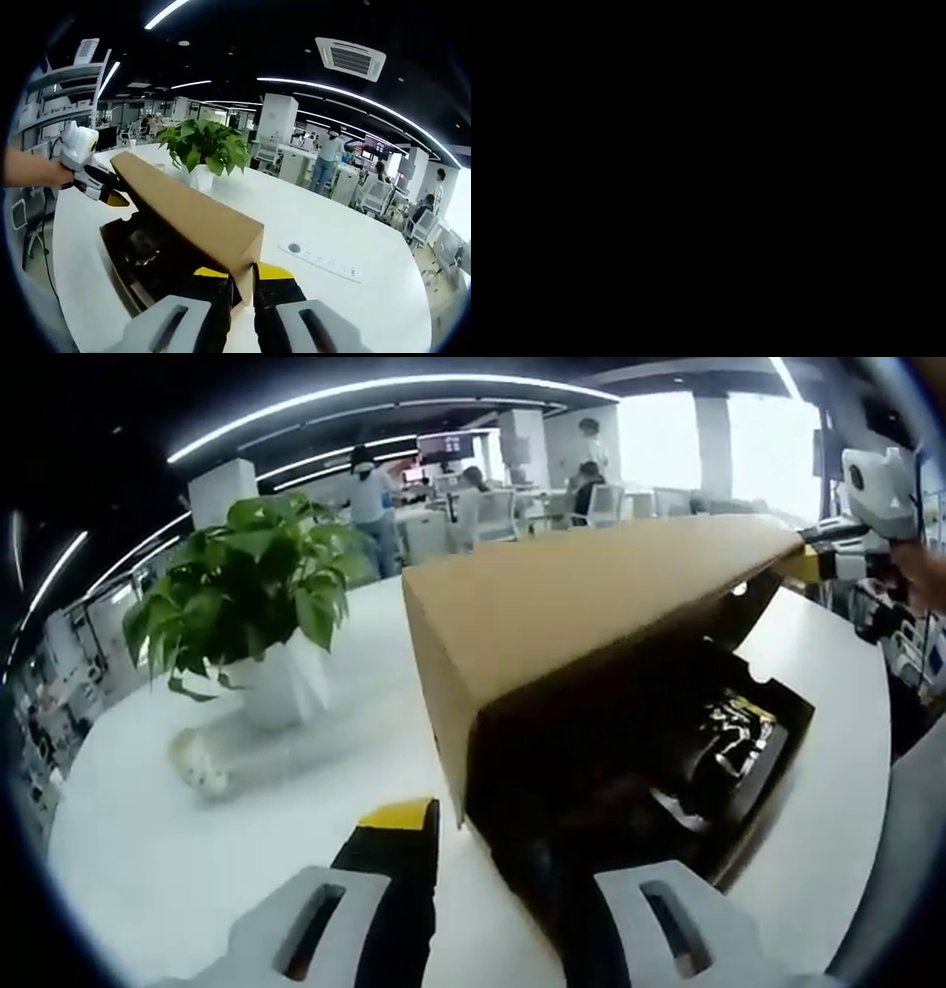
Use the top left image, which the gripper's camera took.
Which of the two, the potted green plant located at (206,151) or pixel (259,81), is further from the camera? Pixel (259,81)
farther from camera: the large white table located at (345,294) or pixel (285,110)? Pixel (285,110)
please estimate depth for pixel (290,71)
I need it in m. 2.8 m
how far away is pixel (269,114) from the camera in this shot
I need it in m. 5.1 m
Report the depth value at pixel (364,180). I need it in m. 2.3 m
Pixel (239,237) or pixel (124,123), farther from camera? Pixel (124,123)
